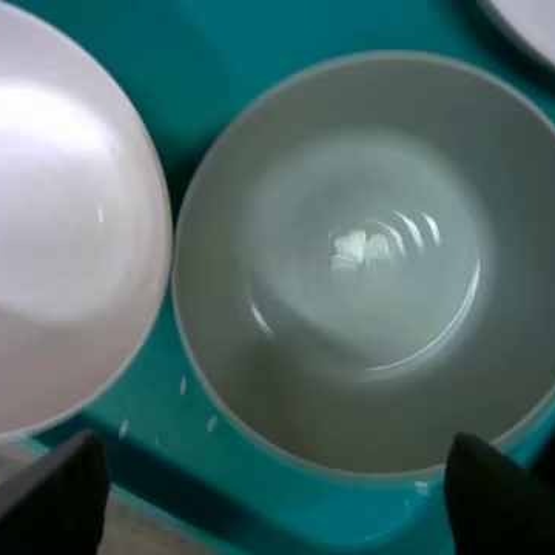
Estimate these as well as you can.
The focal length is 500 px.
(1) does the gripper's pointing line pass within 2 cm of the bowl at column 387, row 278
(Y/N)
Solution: N.
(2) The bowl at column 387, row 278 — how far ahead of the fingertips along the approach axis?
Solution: 97 mm.
